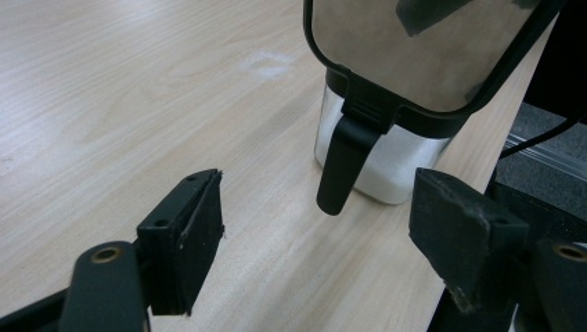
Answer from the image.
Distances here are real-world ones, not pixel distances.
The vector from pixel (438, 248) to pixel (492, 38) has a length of 6.0 cm.
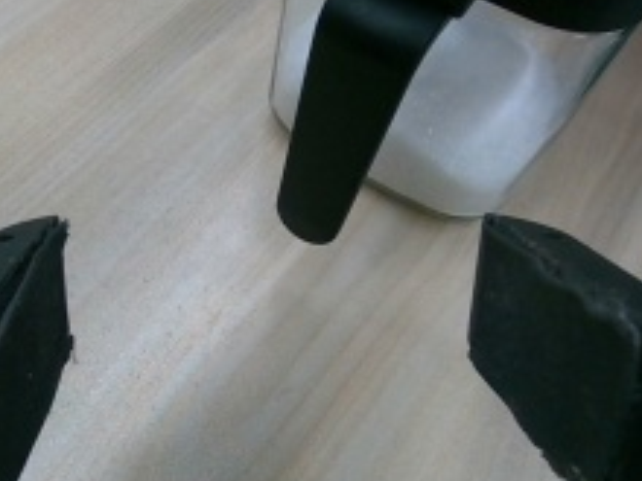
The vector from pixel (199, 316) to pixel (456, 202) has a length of 7.1 cm.
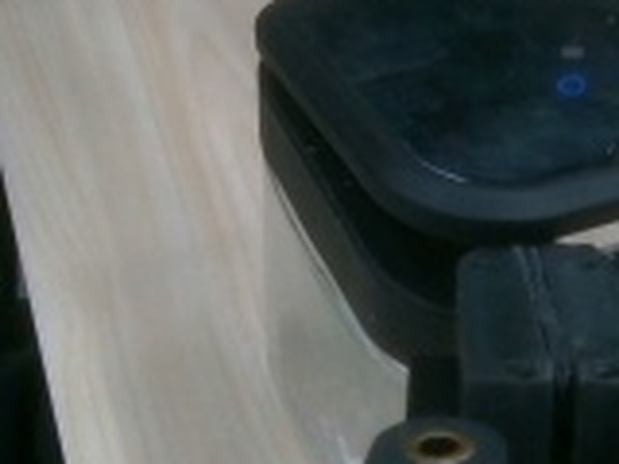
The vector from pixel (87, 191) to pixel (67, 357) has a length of 5.6 cm.
